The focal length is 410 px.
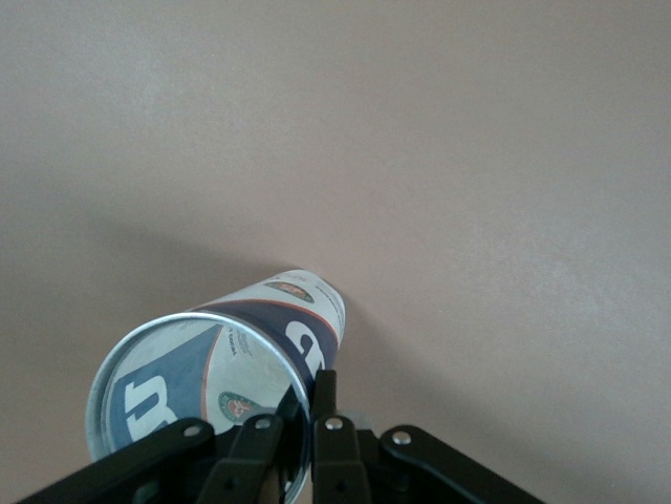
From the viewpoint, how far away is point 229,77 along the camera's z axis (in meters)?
0.329

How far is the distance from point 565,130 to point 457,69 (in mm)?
98

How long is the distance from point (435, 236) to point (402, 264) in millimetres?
35

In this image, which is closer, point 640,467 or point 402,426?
point 402,426

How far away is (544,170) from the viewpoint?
32.1 cm

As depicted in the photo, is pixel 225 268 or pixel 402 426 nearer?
pixel 402 426

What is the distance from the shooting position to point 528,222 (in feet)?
1.062

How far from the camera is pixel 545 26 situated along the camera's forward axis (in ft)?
1.035

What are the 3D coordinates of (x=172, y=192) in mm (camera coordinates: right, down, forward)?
(-138, -53, 335)

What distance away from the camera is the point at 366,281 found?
33.2 cm

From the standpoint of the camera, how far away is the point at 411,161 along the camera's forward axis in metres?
0.326

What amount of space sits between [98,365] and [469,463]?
1.129ft

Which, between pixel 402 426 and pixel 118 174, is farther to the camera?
pixel 118 174

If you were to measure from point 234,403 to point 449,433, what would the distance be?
0.666 feet

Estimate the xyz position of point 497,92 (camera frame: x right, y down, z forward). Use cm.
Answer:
(12.6, -13.0, 32.0)

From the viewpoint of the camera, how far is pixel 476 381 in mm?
331

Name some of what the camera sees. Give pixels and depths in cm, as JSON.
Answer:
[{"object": "can", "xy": [283, 319], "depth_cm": 16.8}]

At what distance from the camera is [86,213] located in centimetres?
33.9
